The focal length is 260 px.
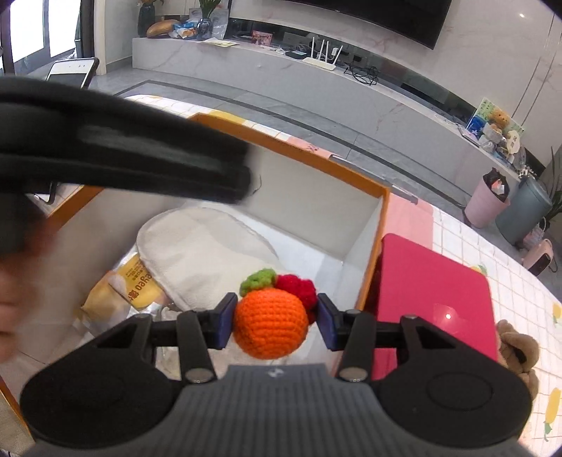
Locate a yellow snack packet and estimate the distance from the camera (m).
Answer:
[135, 284], 0.195 m

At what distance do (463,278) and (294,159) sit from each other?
182 mm

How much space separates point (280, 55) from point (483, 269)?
153.0 cm

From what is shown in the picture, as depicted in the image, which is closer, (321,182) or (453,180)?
(321,182)

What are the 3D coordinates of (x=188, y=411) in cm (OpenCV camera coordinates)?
(-1.9, 3.7, 4.5)

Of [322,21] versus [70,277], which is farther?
[322,21]

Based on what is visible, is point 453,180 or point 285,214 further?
point 453,180

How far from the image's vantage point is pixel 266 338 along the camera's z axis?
0.10 metres

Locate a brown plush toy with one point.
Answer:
(516,348)

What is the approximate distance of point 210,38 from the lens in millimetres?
1425

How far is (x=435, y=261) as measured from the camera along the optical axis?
17.4 cm

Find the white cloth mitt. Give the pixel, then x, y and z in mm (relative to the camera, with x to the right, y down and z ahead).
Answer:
(207, 257), at (-65, 19, 232)

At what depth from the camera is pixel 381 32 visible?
1.12 metres

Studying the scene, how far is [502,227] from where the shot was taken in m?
1.16

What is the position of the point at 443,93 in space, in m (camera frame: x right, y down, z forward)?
(1.029, -0.888, 1.218)

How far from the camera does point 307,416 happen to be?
1.75 inches

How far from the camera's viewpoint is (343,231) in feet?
0.88

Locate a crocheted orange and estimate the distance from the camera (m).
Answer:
(270, 327), 0.103 m

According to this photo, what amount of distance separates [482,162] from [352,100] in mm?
862

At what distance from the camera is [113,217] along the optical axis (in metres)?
0.20

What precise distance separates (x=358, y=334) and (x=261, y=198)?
22.9cm
